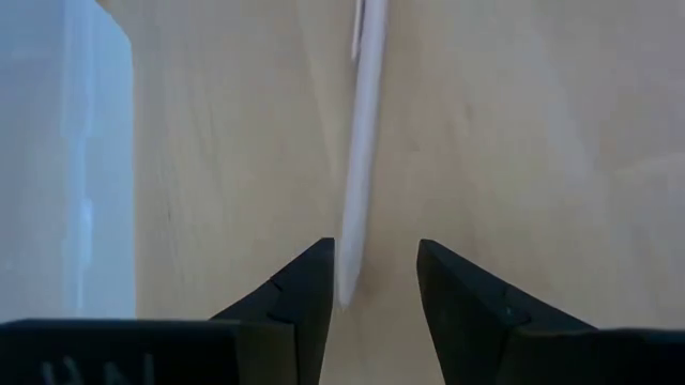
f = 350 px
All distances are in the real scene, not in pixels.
The distance from point (20, 178) to point (666, 295) is 25.9 cm.
The distance from the camera to point (621, 200) comes out to 12.0 cm.
The distance from the camera to point (666, 295) comes out to 11.3 cm.
The z-distance from the camera to point (42, 176) is 15.3 cm.
